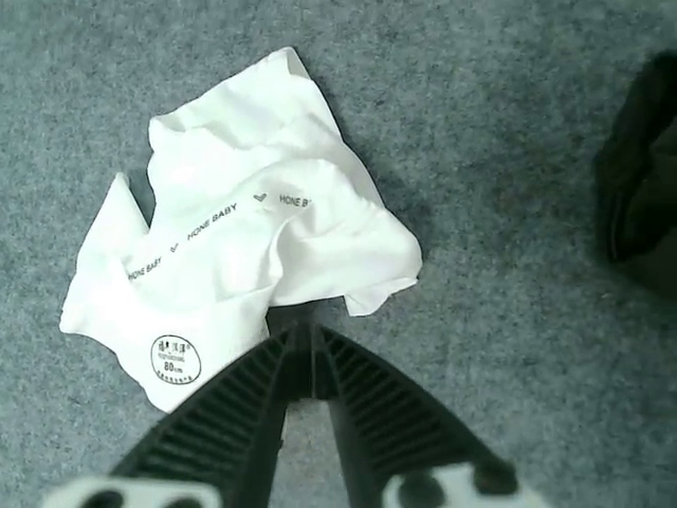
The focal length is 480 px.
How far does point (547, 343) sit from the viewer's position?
0.813 ft

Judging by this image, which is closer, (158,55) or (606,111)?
(606,111)

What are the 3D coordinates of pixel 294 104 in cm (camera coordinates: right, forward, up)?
(-2.2, 25.7, 8.1)

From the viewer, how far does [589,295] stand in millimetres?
244

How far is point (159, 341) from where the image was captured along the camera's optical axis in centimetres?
21.3

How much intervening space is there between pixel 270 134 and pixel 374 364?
174 millimetres

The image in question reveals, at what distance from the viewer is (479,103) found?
0.828ft

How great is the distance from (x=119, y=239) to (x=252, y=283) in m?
0.104

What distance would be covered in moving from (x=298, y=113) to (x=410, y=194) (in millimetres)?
74

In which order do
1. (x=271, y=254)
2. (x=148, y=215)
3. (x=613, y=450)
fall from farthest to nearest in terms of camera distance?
(x=148, y=215) > (x=613, y=450) > (x=271, y=254)

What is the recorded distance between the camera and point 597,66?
0.799 feet

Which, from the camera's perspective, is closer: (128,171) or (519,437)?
(519,437)

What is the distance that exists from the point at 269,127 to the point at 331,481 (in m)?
0.198

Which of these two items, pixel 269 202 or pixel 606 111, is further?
pixel 606 111

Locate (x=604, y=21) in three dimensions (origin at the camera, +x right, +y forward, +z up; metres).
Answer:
(0.136, 0.243, 0.119)

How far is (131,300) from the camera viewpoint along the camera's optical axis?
228 millimetres

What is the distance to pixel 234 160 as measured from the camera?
24.8cm

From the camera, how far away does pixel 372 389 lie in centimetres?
10.4

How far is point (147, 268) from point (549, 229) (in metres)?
0.203

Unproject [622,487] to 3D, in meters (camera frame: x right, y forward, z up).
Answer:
(0.145, 0.242, -0.118)

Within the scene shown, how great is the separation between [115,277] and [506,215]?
0.661 ft

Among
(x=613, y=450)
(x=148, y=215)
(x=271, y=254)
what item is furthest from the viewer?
(x=148, y=215)

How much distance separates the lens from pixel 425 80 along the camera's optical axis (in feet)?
0.847
